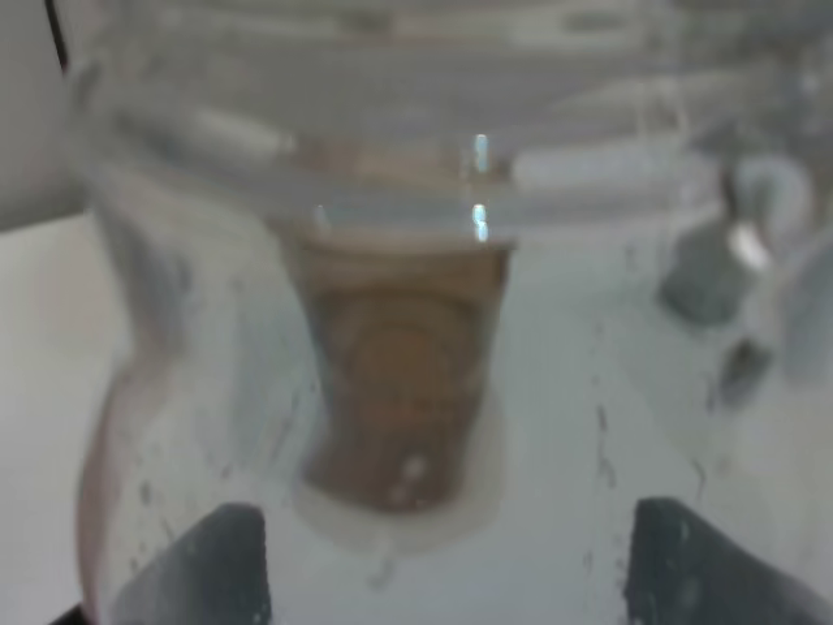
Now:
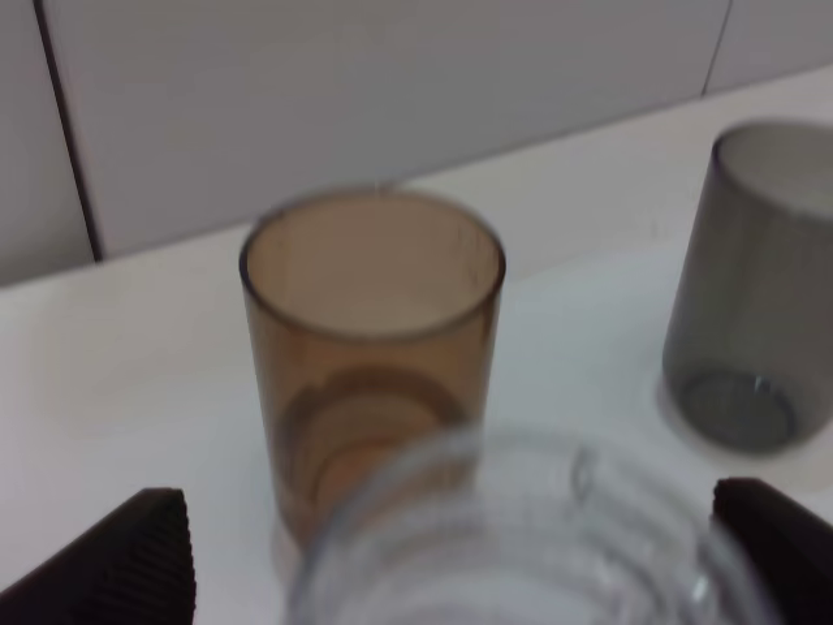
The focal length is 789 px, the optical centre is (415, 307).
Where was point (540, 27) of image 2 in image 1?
out of view
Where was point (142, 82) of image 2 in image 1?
out of view
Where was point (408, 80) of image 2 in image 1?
out of view
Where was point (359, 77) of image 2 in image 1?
out of view
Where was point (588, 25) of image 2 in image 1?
out of view
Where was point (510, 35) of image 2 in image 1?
out of view
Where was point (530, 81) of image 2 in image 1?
out of view
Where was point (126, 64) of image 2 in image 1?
out of view
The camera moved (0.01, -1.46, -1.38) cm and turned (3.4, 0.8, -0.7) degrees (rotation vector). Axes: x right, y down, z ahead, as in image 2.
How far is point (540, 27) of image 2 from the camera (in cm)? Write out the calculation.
Same point in image 1: out of view, so can't triangulate
Depth ≈ 44.2 cm
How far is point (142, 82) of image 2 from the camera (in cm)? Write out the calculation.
Same point in image 1: out of view, so can't triangulate
Depth ≈ 33.7 cm
